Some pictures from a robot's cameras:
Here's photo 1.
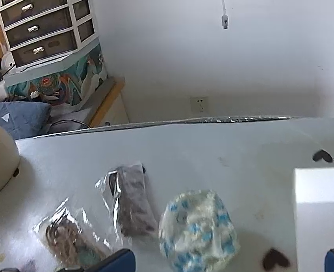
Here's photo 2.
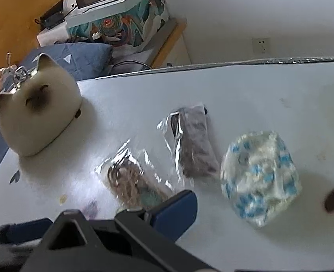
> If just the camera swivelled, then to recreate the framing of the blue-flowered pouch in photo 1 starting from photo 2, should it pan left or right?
right
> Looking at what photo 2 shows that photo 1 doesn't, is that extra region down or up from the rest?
down
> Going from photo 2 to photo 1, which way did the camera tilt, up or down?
up
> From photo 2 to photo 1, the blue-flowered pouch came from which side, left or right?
right
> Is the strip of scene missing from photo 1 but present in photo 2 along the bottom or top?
bottom
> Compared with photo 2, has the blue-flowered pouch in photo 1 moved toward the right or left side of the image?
left
